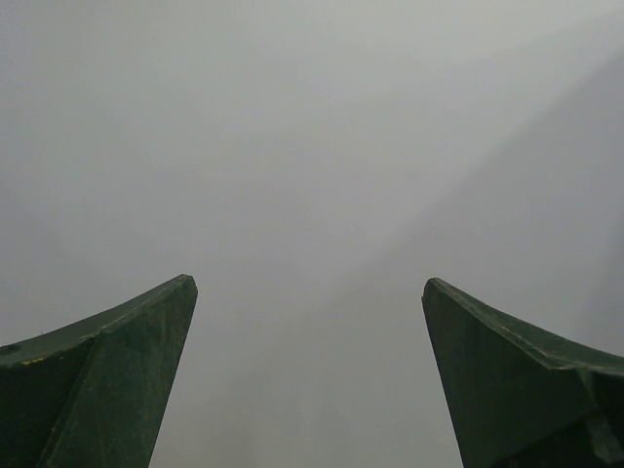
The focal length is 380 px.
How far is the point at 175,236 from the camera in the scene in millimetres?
399

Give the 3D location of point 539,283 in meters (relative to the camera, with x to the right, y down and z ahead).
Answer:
(0.313, 0.061, 0.521)

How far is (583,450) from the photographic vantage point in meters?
0.065

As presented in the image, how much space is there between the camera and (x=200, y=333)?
0.401 meters

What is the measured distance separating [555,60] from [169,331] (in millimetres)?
642

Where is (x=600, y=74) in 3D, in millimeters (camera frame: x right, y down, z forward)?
(426, -246, 558)

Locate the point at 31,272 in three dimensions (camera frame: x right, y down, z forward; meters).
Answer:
(-0.273, 0.032, 0.362)

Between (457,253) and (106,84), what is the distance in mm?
453

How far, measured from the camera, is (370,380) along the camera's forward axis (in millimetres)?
453

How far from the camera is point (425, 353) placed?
0.472 m

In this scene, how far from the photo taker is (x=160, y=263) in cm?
39.2

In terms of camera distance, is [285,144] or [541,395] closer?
[541,395]

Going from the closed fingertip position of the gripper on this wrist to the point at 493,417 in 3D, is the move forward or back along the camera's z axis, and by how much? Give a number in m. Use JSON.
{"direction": "back", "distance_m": 0.056}

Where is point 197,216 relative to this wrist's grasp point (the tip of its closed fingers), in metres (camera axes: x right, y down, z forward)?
(-0.122, -0.043, 0.257)

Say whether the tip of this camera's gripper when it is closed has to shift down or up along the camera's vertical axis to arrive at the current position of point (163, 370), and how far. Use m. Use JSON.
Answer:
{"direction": "down", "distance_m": 0.024}

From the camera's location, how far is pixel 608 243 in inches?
21.80

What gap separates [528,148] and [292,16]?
362 mm

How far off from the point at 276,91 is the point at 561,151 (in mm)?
411

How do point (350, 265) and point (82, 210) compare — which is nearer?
point (82, 210)

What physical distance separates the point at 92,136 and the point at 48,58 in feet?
0.299

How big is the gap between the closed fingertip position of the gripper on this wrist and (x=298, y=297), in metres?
0.285

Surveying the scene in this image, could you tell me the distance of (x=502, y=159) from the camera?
51.1 centimetres

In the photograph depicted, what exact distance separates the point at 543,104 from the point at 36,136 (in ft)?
2.070

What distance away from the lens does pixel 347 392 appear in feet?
1.460

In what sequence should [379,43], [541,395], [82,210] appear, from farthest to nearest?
[379,43], [82,210], [541,395]

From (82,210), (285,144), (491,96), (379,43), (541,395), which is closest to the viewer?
(541,395)

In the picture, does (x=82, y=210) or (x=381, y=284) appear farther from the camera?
(x=381, y=284)
